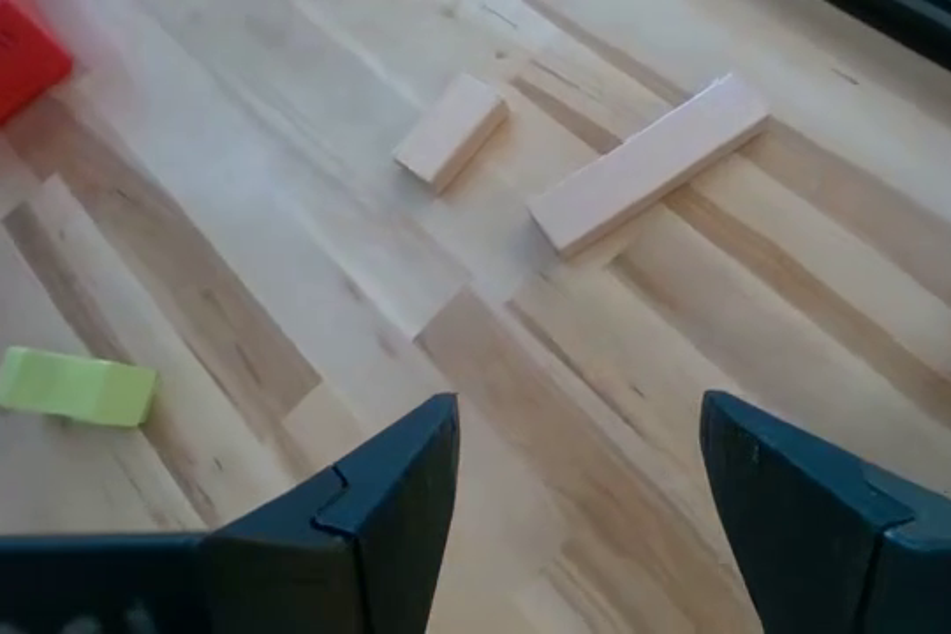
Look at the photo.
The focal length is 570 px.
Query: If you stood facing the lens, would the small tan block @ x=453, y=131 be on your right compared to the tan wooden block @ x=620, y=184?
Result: yes
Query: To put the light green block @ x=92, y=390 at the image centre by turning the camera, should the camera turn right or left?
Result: left
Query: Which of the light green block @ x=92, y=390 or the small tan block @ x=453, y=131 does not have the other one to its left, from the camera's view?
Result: the light green block
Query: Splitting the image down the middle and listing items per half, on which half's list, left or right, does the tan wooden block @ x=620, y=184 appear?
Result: right
